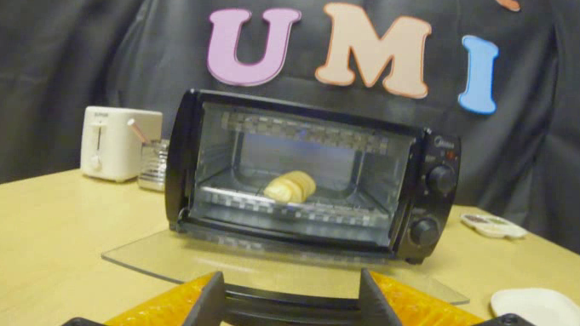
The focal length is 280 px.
### I want to know how far pixel (298, 208) is from the camera. Tell me briefly.
About 34.9 cm.

### Compute the norm of the vector from pixel (301, 154) to pixel (305, 65). Tell me briefly.
roughly 44.7 cm

### Quick one: depth of pixel (163, 139)? Tell me briefly.
Looks like 87.6 cm.

### pixel (352, 110) further from lens than pixel (482, 228)
Yes.

